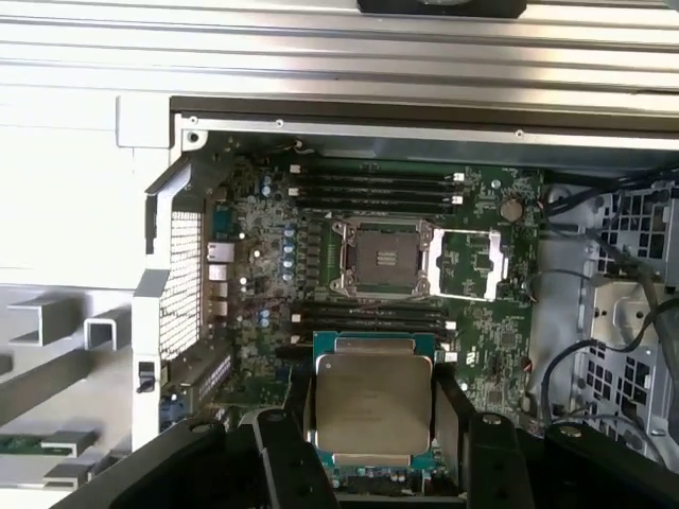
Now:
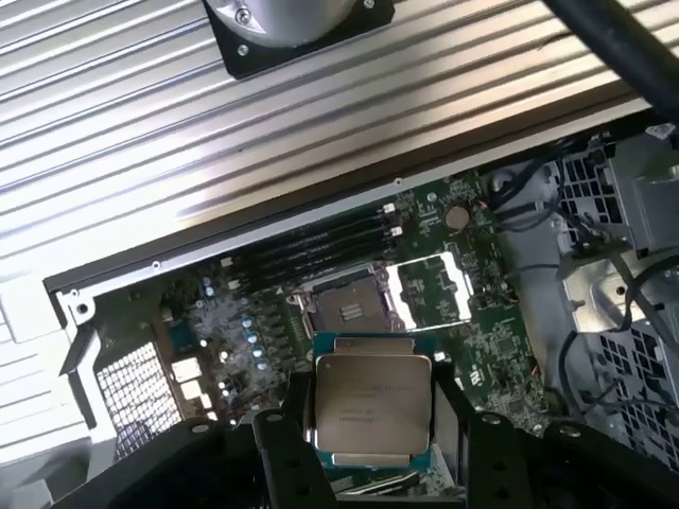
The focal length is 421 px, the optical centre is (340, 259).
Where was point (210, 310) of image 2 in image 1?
[258, 209]
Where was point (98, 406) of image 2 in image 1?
[162, 237]
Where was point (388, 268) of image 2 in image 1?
[436, 231]
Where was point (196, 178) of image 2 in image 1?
[289, 86]
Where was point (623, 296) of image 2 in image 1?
[641, 319]
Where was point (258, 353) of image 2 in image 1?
[288, 264]
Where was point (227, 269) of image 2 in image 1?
[291, 176]
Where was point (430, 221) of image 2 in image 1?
[486, 204]
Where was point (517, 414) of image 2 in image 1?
[494, 403]
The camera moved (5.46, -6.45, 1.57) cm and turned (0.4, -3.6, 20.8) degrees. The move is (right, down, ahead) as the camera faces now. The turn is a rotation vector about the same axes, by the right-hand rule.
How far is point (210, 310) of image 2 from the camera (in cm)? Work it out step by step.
Match in image 1: (258, 209)
Lens distortion: small
Without the rotation = (258, 209) rotated by (-0.4, 3.6, -20.8) degrees = (273, 240)
Shift in y = 240 - 310 = -70 px
Pixels from centre = 240 - 259 = -19 px
Depth = (focal length * move down - pixels from centre * move ahead) / shift = (421 * (-6.45) - (-19) * 1.57) / (-70) = (-2715.45 - (-29.83)) / (-70) = -2685.62 / (-70) = 38.4 cm
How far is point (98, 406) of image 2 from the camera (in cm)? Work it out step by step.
Match in image 1: (162, 237)
Lens distortion: small
Without the rotation = (162, 237) rotated by (-0.4, 3.6, -20.8) degrees = (196, 299)
Shift in y = 299 - 406 = -107 px
Pixels from centre = 299 - 259 = 40 px
Depth = (focal length * move down - pixels from centre * move ahead) / shift = (421 * (-6.45) - 40 * 1.57) / (-107) = (-2715.45 - 62.8) / (-107) = -2778.25 / (-107) = 26.0 cm
